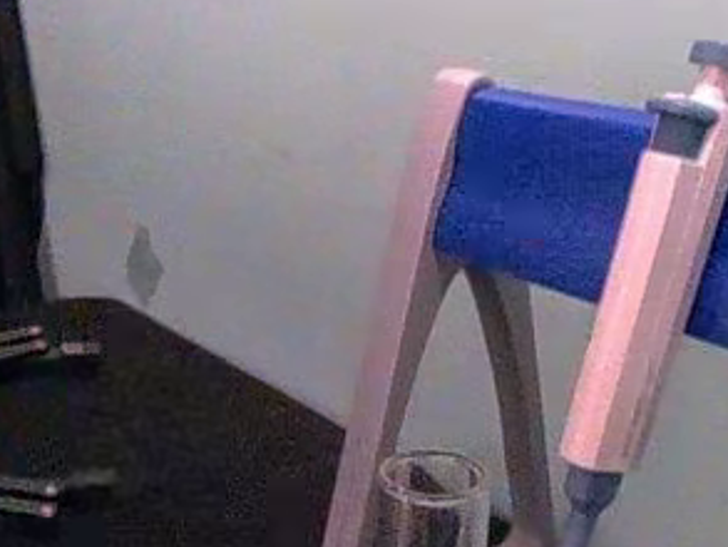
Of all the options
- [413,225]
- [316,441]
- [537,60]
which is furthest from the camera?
[316,441]

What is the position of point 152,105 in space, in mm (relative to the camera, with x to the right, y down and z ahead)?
(-173, -137, 814)

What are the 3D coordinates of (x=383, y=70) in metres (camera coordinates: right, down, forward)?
(0.012, -0.120, 0.590)

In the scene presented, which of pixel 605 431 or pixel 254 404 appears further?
pixel 254 404

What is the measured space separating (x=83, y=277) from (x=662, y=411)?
676 millimetres

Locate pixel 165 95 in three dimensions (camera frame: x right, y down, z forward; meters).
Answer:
(-0.160, -0.142, 0.796)

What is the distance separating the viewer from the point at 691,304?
1.019ft

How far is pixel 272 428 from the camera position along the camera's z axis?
0.68m

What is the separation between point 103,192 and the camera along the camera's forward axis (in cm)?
92.5

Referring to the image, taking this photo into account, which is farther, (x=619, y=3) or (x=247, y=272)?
(x=247, y=272)

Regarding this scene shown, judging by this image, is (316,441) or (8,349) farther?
(316,441)

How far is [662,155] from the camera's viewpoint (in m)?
0.29

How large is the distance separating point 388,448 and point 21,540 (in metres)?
0.26

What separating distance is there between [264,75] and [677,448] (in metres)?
0.38

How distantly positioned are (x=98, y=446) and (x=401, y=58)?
1.072 ft

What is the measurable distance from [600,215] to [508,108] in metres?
0.06

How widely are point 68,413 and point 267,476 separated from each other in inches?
6.93

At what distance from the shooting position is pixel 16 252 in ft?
3.39

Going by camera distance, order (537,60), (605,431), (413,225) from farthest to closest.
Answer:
(537,60), (413,225), (605,431)

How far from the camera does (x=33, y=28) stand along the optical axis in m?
0.96

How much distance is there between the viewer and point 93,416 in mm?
707

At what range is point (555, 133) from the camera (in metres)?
0.36

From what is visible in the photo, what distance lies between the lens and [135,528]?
567 mm
